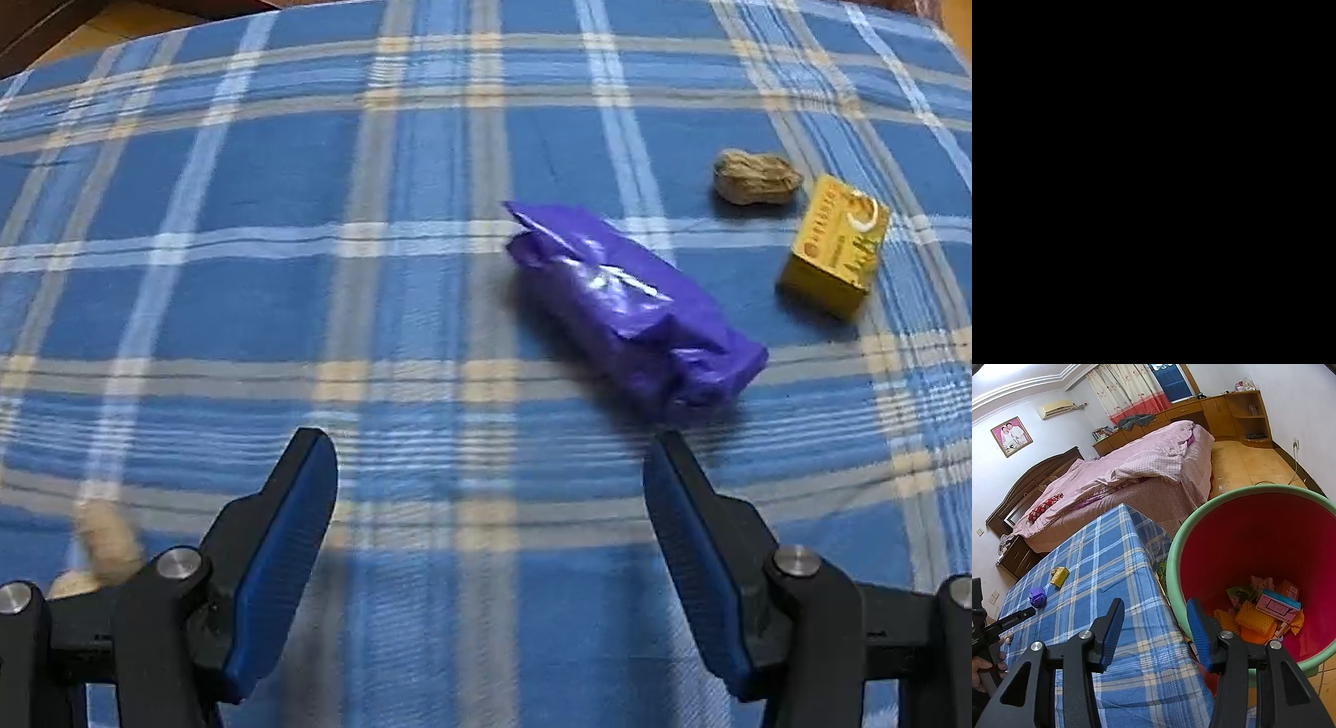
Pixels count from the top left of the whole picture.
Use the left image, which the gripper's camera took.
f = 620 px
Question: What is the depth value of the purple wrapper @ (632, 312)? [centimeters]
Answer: 14.4 cm.

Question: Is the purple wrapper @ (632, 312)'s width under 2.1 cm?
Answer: No.

